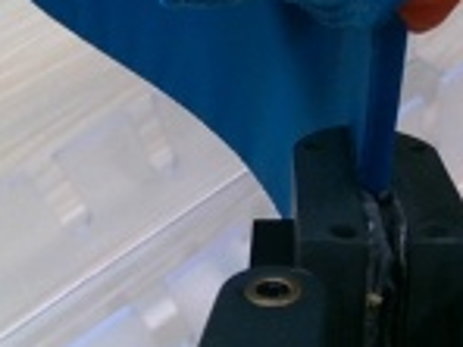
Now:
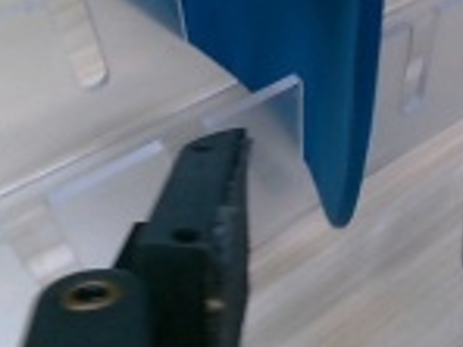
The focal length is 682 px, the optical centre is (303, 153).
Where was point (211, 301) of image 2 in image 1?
on the gripper
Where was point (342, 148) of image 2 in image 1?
moved
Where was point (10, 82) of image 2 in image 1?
[6, 241]
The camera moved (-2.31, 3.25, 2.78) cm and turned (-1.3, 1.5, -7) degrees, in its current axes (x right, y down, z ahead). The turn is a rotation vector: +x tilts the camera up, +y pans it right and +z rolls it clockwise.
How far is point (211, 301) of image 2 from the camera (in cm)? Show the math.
Same point in image 1: it moves with the camera, so can't triangulate
Estimated depth ~ 7.8 cm
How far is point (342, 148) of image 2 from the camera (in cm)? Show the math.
Same point in image 1: it moved, so can't triangulate
Estimated depth ~ 15.2 cm
